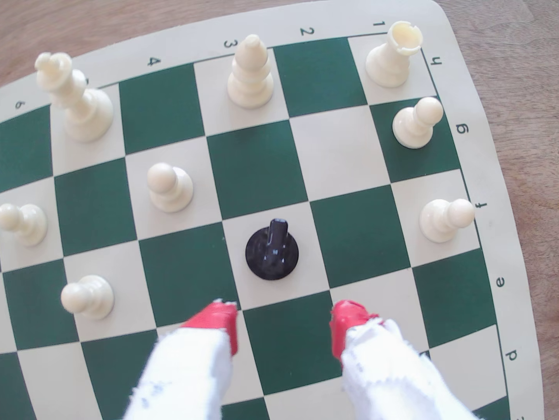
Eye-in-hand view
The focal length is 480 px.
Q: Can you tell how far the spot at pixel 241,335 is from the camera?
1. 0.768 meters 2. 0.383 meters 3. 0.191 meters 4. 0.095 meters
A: 3. 0.191 meters
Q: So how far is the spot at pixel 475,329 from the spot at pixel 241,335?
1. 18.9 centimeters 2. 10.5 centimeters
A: 2. 10.5 centimeters
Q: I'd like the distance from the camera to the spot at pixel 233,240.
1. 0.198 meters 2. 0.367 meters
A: 1. 0.198 meters
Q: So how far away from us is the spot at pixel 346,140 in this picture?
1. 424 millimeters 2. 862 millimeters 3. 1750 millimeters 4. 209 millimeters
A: 4. 209 millimeters
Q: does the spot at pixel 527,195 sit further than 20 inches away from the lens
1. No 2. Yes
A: 1. No
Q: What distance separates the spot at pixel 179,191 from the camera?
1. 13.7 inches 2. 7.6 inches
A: 2. 7.6 inches
